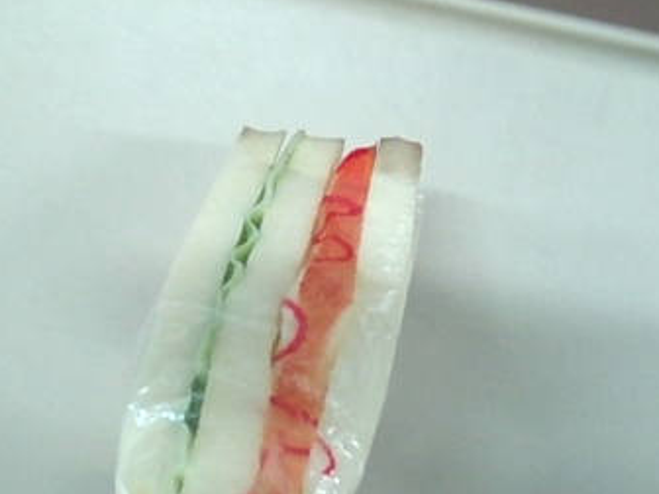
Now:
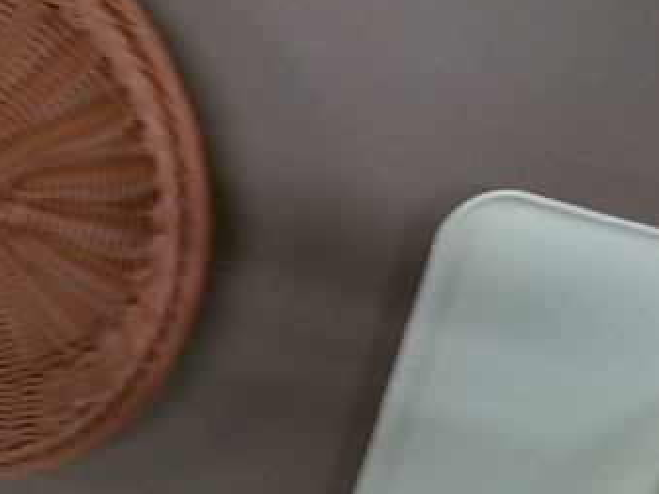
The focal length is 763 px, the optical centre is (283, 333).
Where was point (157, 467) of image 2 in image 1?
out of view
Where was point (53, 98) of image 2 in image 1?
out of view
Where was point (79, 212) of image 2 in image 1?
out of view
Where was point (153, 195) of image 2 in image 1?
out of view
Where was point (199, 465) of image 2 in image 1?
out of view
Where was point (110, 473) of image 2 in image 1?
out of view
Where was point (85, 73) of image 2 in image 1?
out of view
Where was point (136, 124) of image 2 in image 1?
out of view
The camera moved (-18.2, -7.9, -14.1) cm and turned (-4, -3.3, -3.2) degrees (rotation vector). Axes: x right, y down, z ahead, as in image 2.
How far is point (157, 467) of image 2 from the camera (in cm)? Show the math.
Same point in image 1: out of view, so can't triangulate
Depth by eye ≈ 44.6 cm
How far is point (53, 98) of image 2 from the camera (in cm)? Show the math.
Same point in image 1: out of view, so can't triangulate
Depth by eye ≈ 37.4 cm
